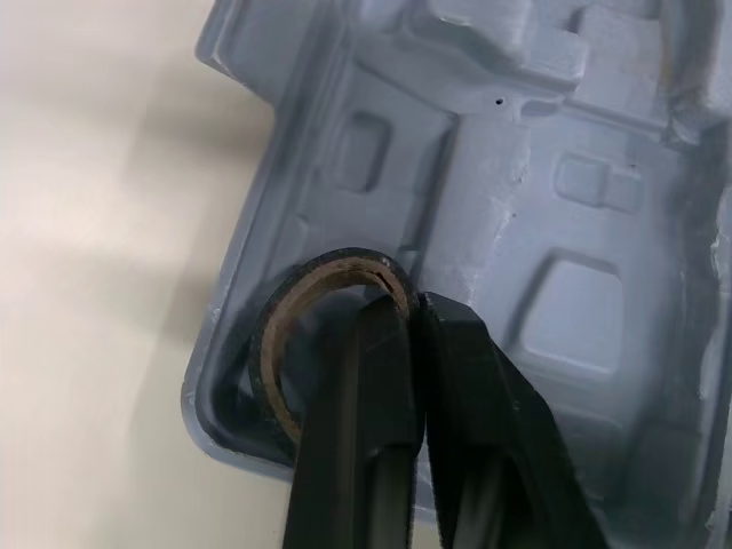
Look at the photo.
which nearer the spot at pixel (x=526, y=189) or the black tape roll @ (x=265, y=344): black tape roll @ (x=265, y=344)
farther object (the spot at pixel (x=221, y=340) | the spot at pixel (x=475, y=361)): spot at pixel (x=221, y=340)
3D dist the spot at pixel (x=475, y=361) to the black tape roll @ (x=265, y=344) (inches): 2
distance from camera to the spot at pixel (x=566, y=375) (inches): 4
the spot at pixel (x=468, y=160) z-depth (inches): 5
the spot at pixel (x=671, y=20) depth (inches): 5
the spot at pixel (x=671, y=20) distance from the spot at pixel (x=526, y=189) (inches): 3
